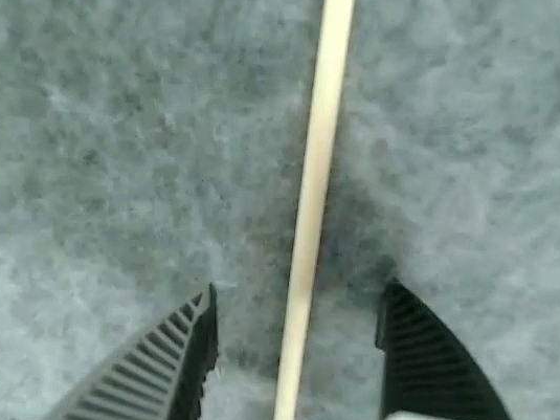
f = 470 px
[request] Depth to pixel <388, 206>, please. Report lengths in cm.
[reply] 11.5 cm
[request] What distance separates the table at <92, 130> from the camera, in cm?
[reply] 11.0 cm
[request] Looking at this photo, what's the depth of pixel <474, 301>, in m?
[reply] 0.124 m
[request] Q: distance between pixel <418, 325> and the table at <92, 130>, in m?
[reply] 0.086 m
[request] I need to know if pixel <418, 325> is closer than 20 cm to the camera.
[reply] Yes
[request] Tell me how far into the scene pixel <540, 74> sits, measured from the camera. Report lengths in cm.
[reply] 10.2 cm
